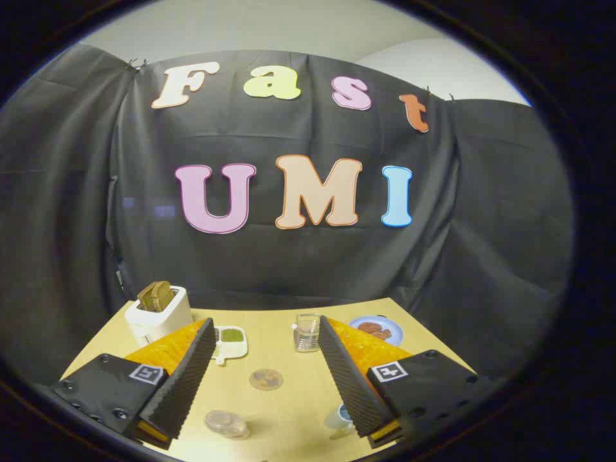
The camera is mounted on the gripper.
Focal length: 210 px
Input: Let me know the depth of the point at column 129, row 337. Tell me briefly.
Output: The camera is 39.3 cm from the point at column 129, row 337.
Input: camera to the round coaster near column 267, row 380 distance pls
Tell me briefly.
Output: I'd estimate 38.9 cm.
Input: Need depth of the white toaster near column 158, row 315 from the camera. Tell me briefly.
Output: 37.0 cm from the camera.
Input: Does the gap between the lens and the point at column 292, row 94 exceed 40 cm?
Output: Yes
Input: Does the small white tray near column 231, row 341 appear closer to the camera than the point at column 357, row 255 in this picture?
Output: Yes
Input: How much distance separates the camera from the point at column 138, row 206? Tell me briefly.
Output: Looks like 64.2 cm.
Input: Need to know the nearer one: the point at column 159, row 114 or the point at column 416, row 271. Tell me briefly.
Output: The point at column 159, row 114, by the look of it.
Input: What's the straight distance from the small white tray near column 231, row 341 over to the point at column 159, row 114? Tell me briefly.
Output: roughly 103.0 cm
